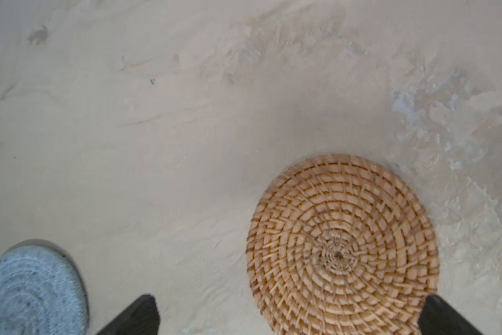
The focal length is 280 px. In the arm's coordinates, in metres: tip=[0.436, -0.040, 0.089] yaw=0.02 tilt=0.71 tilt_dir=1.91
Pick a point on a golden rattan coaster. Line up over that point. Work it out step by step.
Golden rattan coaster: at (343, 255)
Spot straight below the gripper: (316, 275)
Offset right in the picture ≈ 0.015 m
Offset up in the picture ≈ 0.011 m
Picture right, in the arm's axes = (cos(yaw), sin(yaw)) = (cos(0.02), sin(0.02)) = (1.000, 0.020)
Picture up, in the arm's axes = (-sin(yaw), cos(yaw)) = (-0.020, 1.000)
Move = offset right × picture right + offset up × picture up = 0.015 × (1.000, 0.020) + 0.011 × (-0.020, 1.000) = (0.015, 0.011) m
New position = tip + move = (0.436, -0.040) + (0.015, 0.011) = (0.451, -0.029) m
Length of the move = √(0.015² + 0.011²) = 0.019 m
Lined up to begin with (within 0.02 m)? 0.019 < 0.02, so yes
